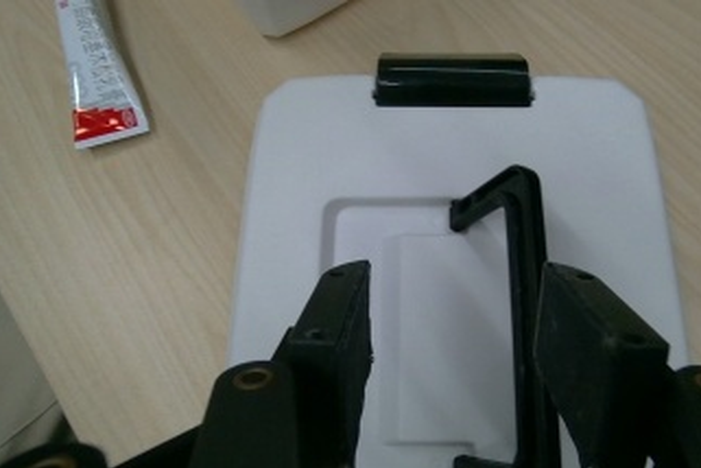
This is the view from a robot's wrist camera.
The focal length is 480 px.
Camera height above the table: 8.1 inches.
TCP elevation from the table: 3.8 inches.
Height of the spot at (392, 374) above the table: 1.0 inches.
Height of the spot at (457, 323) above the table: 1.0 inches.
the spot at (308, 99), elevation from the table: 1.1 inches.
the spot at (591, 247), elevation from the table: 1.0 inches.
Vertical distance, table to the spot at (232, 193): 0.0 inches.
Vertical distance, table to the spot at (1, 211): 0.0 inches.
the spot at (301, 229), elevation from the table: 1.0 inches.
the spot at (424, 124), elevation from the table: 1.1 inches.
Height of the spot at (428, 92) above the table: 1.2 inches.
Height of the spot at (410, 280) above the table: 0.9 inches.
